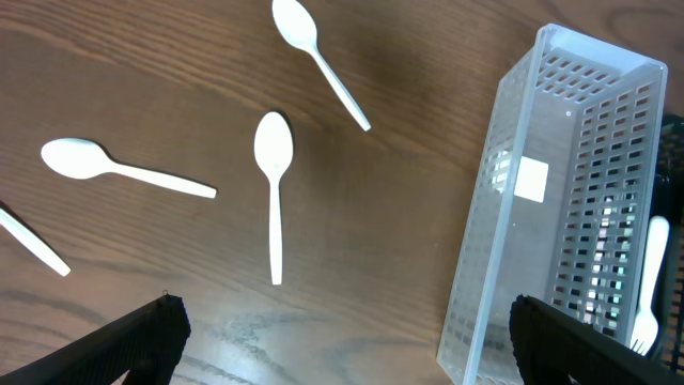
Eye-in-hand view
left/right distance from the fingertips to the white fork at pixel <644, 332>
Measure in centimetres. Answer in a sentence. The sideways correction needed to align the end effector with the white fork at pixel <644, 332> is 31.7 cm right.
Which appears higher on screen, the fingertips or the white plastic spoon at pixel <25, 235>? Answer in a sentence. The white plastic spoon at pixel <25, 235> is higher in the photo.
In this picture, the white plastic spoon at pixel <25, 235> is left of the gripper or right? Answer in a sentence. To bring the tool in line with the white plastic spoon at pixel <25, 235>, nudge it left.
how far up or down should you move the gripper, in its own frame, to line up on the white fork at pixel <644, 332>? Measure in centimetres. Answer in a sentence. The gripper's vertical error to the white fork at pixel <644, 332>, expressed in its own frame, is 21.9 cm down.
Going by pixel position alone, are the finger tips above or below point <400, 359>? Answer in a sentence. The finger tips appear above point <400, 359> in the image.
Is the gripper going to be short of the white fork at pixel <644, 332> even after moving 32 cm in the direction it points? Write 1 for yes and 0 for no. 0
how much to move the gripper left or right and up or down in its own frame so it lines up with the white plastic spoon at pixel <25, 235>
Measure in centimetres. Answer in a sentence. The sideways and vertical offset from the gripper's axis to the white plastic spoon at pixel <25, 235> is 29.3 cm left and 10.1 cm down.
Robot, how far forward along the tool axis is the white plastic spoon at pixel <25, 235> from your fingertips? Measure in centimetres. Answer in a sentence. Along where the gripper points, the separation between its tips and the white plastic spoon at pixel <25, 235> is 19.4 cm.
